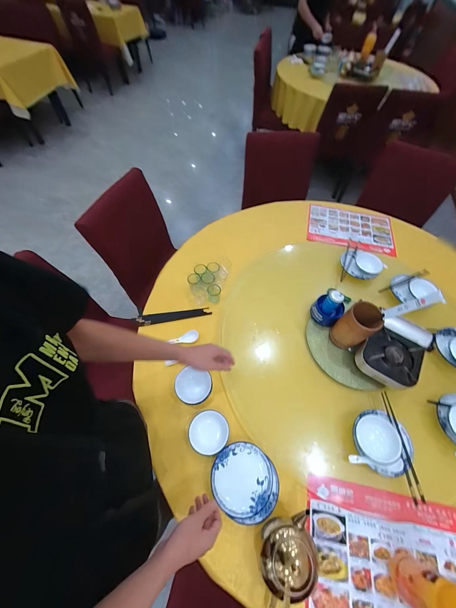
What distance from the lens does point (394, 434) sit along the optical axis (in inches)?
24.81

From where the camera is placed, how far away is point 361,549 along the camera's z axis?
23.19 inches

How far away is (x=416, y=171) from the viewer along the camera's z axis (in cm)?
138.8

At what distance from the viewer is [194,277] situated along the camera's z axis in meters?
0.941

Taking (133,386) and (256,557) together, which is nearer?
(256,557)

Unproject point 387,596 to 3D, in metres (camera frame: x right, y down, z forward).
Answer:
(0.371, 0.680, 0.548)

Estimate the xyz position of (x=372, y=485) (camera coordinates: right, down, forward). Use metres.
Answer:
(0.399, 0.502, 0.651)

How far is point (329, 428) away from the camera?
720mm

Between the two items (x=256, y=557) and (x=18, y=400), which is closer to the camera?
(x=18, y=400)

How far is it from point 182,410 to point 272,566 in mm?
404

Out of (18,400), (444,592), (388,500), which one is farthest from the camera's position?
(388,500)

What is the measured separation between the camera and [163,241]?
3.926ft

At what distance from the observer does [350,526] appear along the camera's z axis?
0.607 meters

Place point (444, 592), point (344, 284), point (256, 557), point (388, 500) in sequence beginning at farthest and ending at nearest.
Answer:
point (344, 284) → point (388, 500) → point (256, 557) → point (444, 592)

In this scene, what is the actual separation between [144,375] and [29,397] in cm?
53.8

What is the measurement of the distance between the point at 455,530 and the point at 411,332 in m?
0.522

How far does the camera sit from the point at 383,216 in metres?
1.362

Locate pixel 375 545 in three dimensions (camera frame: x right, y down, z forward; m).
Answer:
(0.371, 0.609, 0.596)

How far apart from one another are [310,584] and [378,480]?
0.316 m

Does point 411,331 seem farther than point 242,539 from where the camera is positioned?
Yes

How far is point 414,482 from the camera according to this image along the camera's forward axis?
610mm

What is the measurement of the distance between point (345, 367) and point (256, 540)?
54.3 cm

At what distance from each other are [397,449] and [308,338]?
37.8 centimetres
